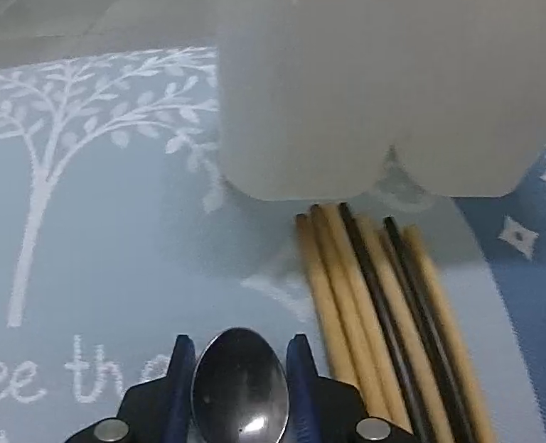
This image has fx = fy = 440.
What distance separates the metal spoon at [240, 402] from the camera? No need to be exact.
Answer: I'd estimate 110 millimeters.
Estimate how far from the lens the tall white two-compartment utensil holder at [390, 35] is. No need to be exact.
Answer: 110 millimeters or so.
Judge whether pixel [378, 174] lies more than 95 millimeters away from the camera.
Answer: Yes.
Q: distance between pixel [378, 174] and the metal spoon at [240, 402]? No need to be exact.
Answer: It comes to 101 millimeters.
Quick one: how much further out is pixel [162, 273] than pixel [195, 426]? No need to be exact.
Answer: That's about 30 millimeters.
